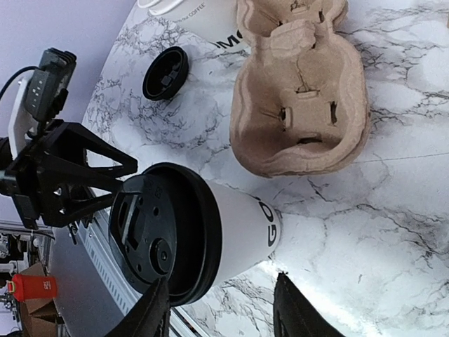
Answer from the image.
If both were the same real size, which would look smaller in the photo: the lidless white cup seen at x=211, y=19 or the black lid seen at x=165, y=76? The black lid.
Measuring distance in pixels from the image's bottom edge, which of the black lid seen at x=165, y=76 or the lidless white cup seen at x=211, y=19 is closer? The black lid.
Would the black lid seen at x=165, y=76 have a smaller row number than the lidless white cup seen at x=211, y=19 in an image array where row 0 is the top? No.
